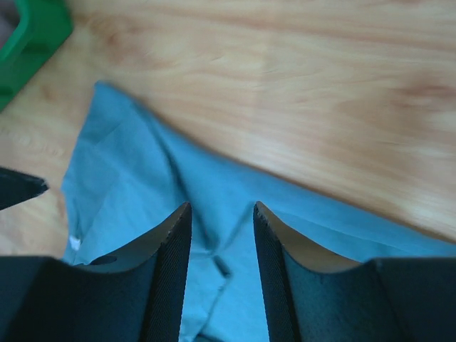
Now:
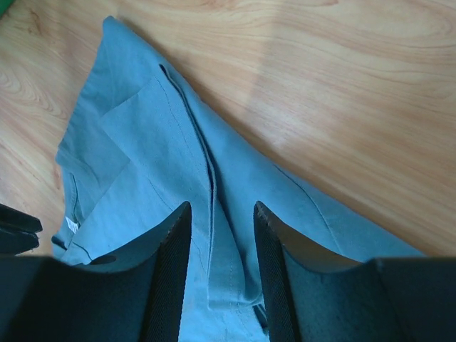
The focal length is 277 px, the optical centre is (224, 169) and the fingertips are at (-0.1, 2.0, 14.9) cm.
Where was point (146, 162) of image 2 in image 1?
[129, 170]
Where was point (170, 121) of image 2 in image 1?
[143, 140]
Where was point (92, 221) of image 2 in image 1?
[91, 234]
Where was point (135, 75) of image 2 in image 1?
[117, 115]
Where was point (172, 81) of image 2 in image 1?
[141, 114]
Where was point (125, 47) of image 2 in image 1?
[109, 98]
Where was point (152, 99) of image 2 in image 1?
[129, 127]
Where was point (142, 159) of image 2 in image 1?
[127, 169]
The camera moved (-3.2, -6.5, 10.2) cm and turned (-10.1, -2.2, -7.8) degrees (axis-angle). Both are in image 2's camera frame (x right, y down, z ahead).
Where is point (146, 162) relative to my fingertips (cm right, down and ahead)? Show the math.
Match in image 1: (129, 170)
Lens distortion: small
With the camera's turn undone = (129, 170) rotated by (10.1, 2.2, 7.8) degrees = (143, 109)
Shift in y = 109 - 162 = -53 px
Pixels from centre = 109 - 169 = -60 px
Depth = (focal length × move down - pixels from centre × move ahead) / shift = (277 × (-6.5) - (-60) × 10.2) / (-53) = (-1800.5 - (-612)) / (-53) = -1188.5 / (-53) = 22.4 cm
Right of the camera = (x - centre x) × depth / focal length = (146 - 224) × 22.4 / 277 = -6.3 cm
Down from the camera = (y - centre y) × depth / focal length = (162 - 169) × 22.4 / 277 = -0.6 cm
Offset = (right, down, depth) - fingertips = (-6.3, -0.6, 22.4) - (-0.1, 2.0, 14.9) = (-6.2, -2.6, 7.5) cm
Between the fingers? no
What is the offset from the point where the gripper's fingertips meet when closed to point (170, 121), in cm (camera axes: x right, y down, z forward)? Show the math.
Match in image 1: (143, 140)
Lens distortion: small
With the camera's turn undone = (143, 140) rotated by (10.1, 2.2, 7.8) degrees = (160, 79)
Shift in y = 79 - 121 = -42 px
Pixels from centre = 79 - 169 = -90 px
Depth = (focal length × move down - pixels from centre × move ahead) / shift = (277 × (-6.5) - (-90) × 10.2) / (-42) = (-1800.5 - (-918)) / (-42) = -882.5 / (-42) = 21.0 cm
Right of the camera = (x - centre x) × depth / focal length = (170 - 224) × 21.0 / 277 = -4.1 cm
Down from the camera = (y - centre y) × depth / focal length = (121 - 169) × 21.0 / 277 = -3.6 cm
Offset = (right, down, depth) - fingertips = (-4.1, -3.6, 21.0) - (-0.1, 2.0, 14.9) = (-4.0, -5.6, 6.1) cm
Between the fingers? no
